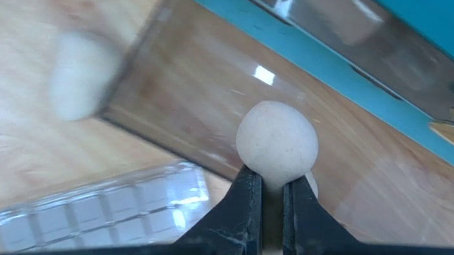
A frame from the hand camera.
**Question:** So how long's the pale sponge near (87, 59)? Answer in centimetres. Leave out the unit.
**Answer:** 5.2

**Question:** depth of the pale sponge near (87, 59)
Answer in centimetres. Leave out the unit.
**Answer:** 23.5

